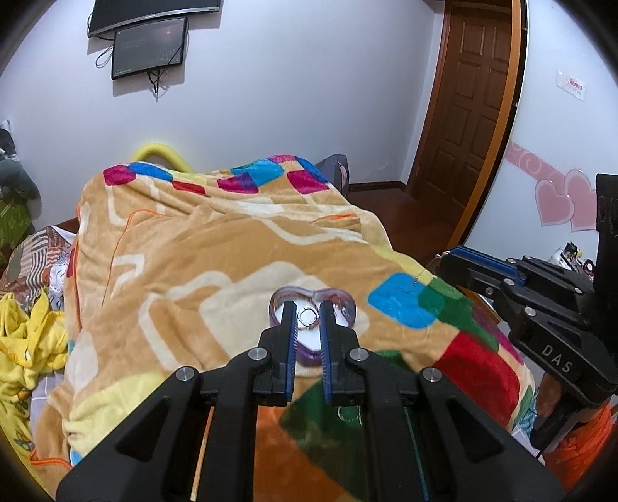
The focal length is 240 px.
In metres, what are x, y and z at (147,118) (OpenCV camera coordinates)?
(-0.874, -0.705, 0.919)

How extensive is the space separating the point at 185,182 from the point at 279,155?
0.329 m

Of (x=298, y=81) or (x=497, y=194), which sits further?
(x=298, y=81)

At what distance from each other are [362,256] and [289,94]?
4.191 ft

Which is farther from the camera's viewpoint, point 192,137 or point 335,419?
point 192,137

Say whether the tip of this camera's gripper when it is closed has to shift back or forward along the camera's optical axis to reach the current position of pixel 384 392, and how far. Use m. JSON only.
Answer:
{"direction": "back", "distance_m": 0.070}

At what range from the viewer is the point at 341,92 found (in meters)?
1.352

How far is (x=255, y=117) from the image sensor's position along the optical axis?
4.052 ft

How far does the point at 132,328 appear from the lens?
22.3cm

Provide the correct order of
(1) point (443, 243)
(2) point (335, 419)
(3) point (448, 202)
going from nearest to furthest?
(2) point (335, 419) → (1) point (443, 243) → (3) point (448, 202)

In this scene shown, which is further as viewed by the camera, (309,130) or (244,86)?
(309,130)

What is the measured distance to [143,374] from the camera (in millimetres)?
179

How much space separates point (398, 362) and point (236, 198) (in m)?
0.586

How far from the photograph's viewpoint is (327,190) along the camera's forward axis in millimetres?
728

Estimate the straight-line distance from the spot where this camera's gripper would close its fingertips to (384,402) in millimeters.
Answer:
79

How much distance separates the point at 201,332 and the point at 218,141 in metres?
1.288

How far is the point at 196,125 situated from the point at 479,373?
1.493 metres

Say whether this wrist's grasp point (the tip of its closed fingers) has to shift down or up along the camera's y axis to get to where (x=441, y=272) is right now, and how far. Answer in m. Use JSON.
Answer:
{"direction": "up", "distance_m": 0.020}

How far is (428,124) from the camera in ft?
5.537

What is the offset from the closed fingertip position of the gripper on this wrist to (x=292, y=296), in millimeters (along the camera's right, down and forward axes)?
(-21, 25, 164)

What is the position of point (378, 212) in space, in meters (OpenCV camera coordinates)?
(0.534, -0.279, 1.772)

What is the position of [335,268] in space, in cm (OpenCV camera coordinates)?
(4.0, 3.0, 36.4)

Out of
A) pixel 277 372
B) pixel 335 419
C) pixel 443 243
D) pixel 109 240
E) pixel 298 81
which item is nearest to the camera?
pixel 277 372

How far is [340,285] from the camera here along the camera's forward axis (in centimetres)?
33.9

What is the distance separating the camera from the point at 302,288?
29.8 cm

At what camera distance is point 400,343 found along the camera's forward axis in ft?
0.853

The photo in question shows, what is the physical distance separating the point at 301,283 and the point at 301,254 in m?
0.055
